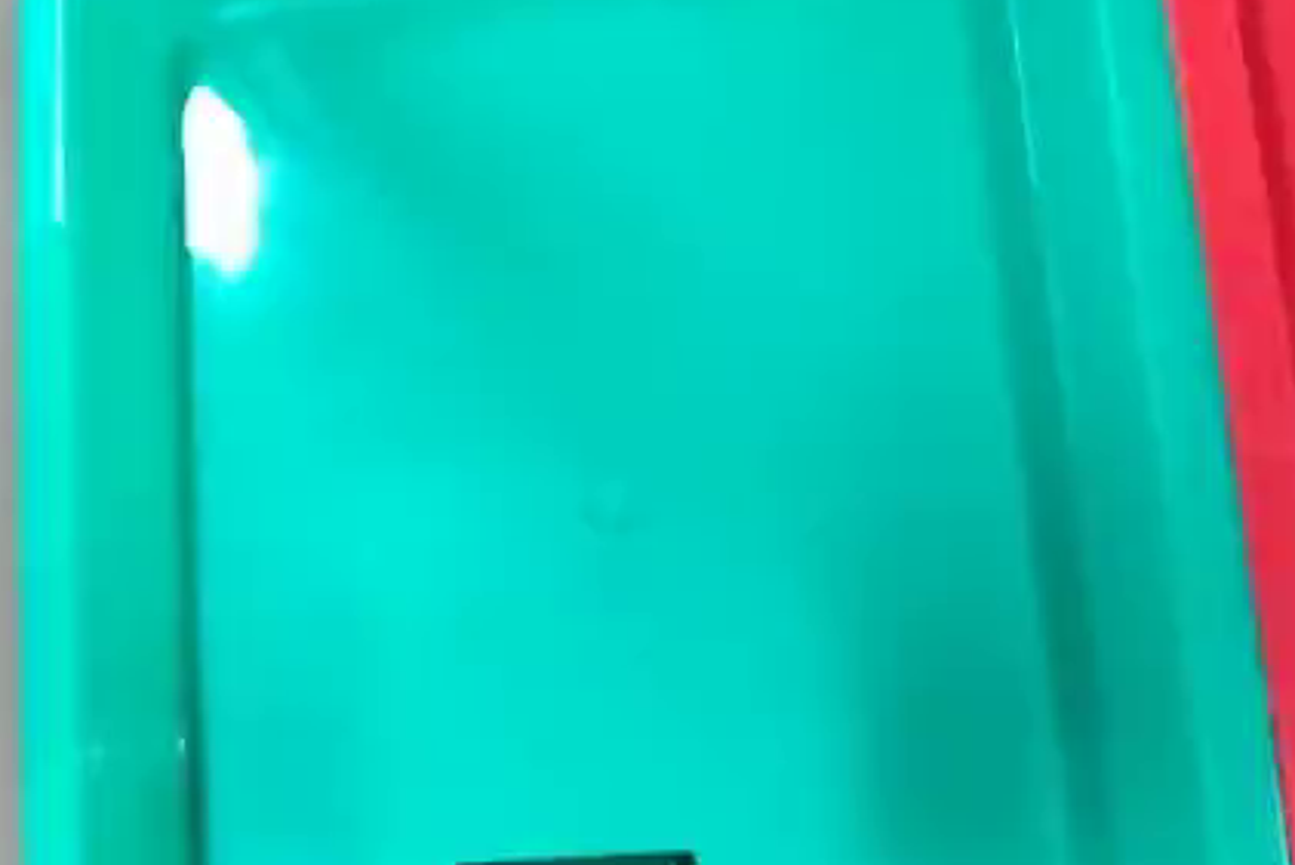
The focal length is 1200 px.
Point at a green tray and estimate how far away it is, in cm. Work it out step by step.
Position in the image: (622, 392)
Endpoints: (23, 543), (1238, 543)
Apparent span = 1238 - 23 = 1215 px
True span: about 26.8 cm
Distance = focal length * true span / apparent span = 1200 * 26.8 / 1215 = 26.5 cm
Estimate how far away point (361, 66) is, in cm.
30.7
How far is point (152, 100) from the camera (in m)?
0.30
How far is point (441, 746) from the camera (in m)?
0.28
